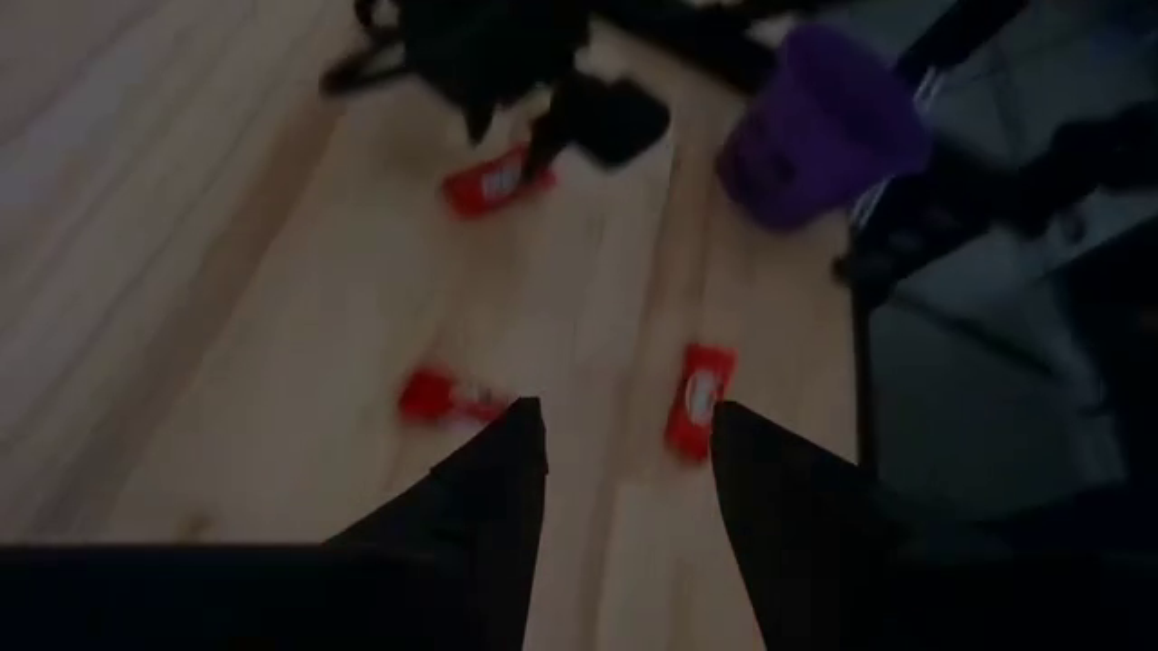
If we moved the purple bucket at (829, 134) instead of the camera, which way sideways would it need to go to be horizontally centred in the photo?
Left

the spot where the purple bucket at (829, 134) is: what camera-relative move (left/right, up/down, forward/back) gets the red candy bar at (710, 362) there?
8.9 cm right / 16.9 cm up / 0.1 cm forward

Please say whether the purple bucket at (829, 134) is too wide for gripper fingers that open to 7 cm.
Yes

